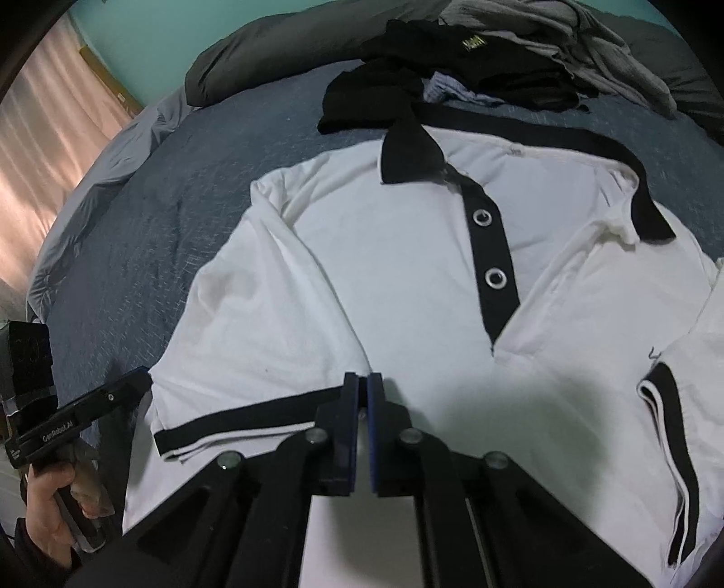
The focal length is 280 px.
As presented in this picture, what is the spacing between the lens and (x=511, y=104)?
0.23 metres

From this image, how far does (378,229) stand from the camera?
0.565ft

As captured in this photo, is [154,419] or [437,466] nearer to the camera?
[437,466]

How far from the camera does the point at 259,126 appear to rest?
34.8cm

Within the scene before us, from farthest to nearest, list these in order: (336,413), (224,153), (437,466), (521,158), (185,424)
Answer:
(224,153) → (521,158) → (185,424) → (336,413) → (437,466)

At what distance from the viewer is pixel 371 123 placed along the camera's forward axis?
0.791 ft

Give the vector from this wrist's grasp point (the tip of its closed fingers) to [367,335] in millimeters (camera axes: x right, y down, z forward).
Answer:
(2, -23, 13)

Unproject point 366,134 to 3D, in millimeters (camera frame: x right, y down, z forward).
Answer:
(5, -179, 243)

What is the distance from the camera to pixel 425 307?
0.459ft

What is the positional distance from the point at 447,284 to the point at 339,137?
8.39 inches

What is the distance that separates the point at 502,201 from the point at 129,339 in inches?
13.76

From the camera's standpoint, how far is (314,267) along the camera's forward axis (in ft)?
0.54

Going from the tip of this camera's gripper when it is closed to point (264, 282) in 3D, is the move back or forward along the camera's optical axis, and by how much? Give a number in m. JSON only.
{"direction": "forward", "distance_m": 0.037}

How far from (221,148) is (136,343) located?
339mm

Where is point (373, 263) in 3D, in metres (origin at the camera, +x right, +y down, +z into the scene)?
(0.007, -0.027, 0.161)

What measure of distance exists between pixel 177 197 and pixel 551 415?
0.48 metres

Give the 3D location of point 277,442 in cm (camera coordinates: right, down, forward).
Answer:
(-4.4, 6.8, 12.8)

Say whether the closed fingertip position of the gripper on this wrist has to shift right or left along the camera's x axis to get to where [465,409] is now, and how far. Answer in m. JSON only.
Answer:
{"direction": "right", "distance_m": 0.045}

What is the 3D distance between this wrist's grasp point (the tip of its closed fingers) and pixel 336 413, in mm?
37

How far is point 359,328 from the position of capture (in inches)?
5.72

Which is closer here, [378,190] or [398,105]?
[378,190]

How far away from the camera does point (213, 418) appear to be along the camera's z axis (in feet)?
0.46

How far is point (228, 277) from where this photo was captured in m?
0.17

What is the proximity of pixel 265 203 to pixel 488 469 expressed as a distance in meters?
0.21

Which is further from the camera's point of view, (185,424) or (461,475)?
(185,424)

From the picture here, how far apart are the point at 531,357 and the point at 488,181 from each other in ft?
0.43

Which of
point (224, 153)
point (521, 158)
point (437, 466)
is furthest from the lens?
point (224, 153)
